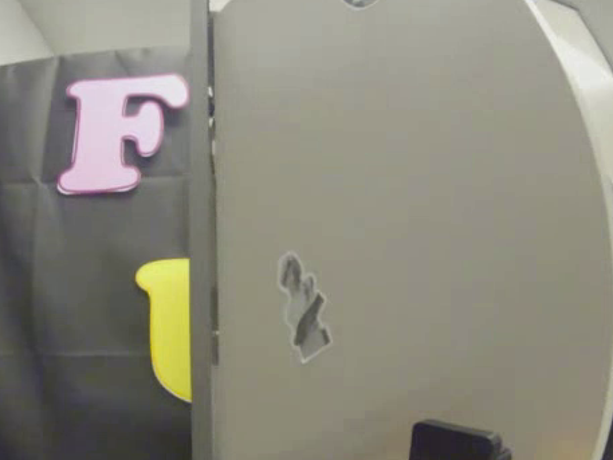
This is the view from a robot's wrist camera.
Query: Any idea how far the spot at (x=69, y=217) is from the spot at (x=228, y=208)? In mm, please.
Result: Estimated: 638 millimetres.
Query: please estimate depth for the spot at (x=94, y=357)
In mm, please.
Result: Somewhere near 752 millimetres.
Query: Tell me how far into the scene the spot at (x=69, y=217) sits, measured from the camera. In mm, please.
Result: That's 819 millimetres.
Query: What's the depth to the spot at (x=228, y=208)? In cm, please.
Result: Close to 35.8 centimetres.
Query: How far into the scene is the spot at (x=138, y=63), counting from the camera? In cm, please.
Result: Close to 96.2 centimetres.
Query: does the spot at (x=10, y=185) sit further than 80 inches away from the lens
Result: nope
